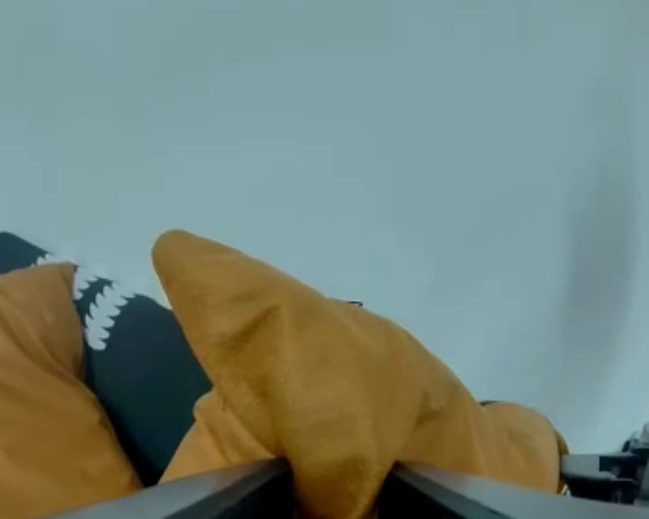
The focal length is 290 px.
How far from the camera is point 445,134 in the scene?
1.377ft

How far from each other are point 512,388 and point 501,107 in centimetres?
54.8

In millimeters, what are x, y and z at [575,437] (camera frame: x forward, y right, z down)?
(583, 760, 498)

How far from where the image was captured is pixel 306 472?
0.272 ft

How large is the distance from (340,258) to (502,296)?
31.1 centimetres

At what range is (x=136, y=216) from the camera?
40.1cm

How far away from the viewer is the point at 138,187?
1.293 ft

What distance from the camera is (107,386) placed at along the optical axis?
0.343 metres

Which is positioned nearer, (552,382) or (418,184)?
(418,184)

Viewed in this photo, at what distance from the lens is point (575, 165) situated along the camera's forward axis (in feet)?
1.463

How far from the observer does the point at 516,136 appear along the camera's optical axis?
428 mm

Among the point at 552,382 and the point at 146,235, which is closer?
the point at 146,235

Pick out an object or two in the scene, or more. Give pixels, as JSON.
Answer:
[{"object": "bunched fabric", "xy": [314, 397]}]

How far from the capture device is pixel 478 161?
1.416 ft

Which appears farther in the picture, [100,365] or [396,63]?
[396,63]

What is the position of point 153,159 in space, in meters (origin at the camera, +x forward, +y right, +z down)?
(0.390, -0.246, -0.153)

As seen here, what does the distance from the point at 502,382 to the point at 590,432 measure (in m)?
0.532

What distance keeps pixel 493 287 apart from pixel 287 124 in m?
0.429
